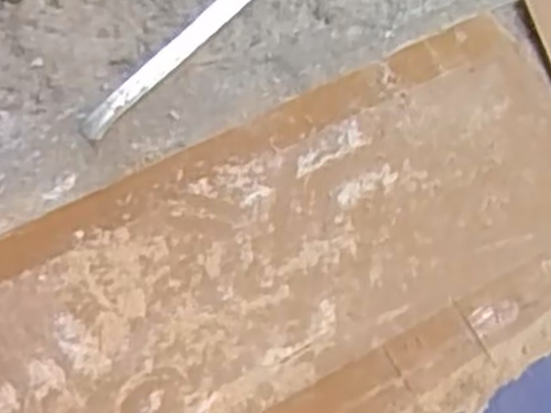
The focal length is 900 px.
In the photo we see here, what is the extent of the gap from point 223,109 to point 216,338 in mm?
144

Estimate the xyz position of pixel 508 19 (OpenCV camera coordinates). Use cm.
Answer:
(14.8, -11.8, 55.7)

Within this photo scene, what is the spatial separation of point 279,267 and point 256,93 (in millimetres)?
121

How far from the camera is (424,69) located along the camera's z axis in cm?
53.9

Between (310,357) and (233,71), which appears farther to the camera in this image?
(233,71)

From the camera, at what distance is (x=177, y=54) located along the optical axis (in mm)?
556

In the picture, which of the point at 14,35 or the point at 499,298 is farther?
the point at 14,35

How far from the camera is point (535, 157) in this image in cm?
51.2

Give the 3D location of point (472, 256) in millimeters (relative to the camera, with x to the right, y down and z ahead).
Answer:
(107, 27, 488)

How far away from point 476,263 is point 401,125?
0.304 ft

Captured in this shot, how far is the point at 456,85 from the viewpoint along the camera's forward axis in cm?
53.5

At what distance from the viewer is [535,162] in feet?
1.675

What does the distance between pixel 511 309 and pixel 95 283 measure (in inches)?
8.63

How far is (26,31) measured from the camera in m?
0.563

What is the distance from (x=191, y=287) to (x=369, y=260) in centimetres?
9.6

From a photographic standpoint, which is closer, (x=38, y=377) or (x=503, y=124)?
(x=38, y=377)

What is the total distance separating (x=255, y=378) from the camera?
1.510ft

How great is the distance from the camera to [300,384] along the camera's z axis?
0.459 m

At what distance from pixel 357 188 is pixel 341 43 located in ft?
0.365

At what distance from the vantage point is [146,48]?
22.13 inches

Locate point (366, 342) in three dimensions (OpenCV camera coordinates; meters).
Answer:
(0.047, 0.070, 0.469)
